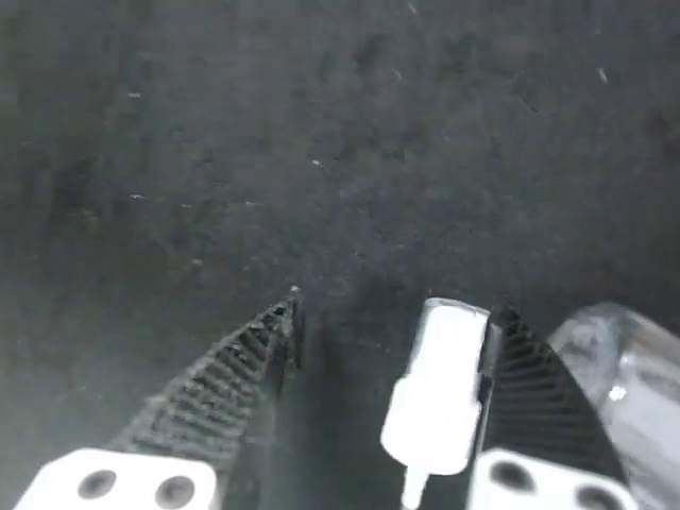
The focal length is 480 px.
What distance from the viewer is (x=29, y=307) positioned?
166mm

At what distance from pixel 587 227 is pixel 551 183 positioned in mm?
14

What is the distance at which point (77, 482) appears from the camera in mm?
75

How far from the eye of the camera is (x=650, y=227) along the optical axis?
0.381ft

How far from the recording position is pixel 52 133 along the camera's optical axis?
149mm

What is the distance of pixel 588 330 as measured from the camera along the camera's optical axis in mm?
122

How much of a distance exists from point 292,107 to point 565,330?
9.2 cm

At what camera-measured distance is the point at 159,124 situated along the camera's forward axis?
140 mm

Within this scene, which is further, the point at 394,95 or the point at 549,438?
the point at 394,95

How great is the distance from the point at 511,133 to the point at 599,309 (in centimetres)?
4.9

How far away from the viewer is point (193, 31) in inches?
5.19

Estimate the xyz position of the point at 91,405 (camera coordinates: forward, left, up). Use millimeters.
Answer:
(169, 84, -54)

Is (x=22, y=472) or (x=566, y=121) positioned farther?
(x=22, y=472)

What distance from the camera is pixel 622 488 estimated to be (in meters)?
0.074

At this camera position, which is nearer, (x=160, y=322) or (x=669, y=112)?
(x=669, y=112)

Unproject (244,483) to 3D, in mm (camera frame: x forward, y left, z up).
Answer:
(87, 16, -42)

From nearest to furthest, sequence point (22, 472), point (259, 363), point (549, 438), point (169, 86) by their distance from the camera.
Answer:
1. point (549, 438)
2. point (259, 363)
3. point (169, 86)
4. point (22, 472)

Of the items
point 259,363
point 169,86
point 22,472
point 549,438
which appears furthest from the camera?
point 22,472

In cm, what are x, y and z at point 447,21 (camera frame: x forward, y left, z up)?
(11.7, -2.8, 5.5)

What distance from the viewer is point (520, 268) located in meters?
0.125

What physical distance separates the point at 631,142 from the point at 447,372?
0.226 feet

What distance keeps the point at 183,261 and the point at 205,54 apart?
0.197 ft

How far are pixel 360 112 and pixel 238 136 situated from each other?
0.035m
